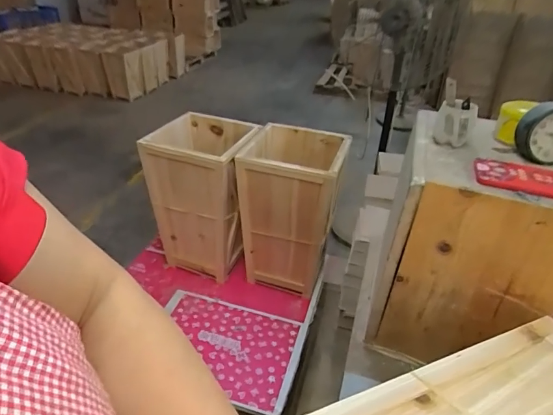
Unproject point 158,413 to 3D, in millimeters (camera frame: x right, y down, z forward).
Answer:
(-76, 133, 252)

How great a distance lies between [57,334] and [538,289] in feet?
2.03

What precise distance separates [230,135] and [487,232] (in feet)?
2.67

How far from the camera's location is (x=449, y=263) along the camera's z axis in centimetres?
59.7

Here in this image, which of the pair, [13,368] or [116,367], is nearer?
[13,368]

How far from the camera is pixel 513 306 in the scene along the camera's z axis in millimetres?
596

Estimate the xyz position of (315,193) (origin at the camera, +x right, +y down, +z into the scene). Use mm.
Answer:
(97, -34, 958)

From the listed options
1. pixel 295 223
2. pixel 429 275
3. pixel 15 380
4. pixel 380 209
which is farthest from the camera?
pixel 380 209

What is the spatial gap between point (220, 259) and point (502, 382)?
82.5 centimetres

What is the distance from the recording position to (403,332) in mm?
714

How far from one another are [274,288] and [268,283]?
2.7 centimetres

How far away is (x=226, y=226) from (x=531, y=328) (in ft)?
2.48

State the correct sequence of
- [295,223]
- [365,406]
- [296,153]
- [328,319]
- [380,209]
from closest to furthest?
[365,406] < [295,223] < [296,153] < [380,209] < [328,319]

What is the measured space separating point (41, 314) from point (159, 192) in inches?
37.45

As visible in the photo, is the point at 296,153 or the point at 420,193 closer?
the point at 420,193

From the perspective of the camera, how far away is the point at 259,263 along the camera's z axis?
3.727 feet

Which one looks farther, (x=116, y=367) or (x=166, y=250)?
(x=166, y=250)

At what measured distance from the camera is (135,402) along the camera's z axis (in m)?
0.25

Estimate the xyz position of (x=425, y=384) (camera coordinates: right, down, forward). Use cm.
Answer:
(16.5, 19.6, 43.1)

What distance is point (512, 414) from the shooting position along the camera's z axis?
1.381 ft

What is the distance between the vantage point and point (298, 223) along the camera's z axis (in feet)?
3.32

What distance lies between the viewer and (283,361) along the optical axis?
100.0 centimetres

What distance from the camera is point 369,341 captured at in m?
0.76
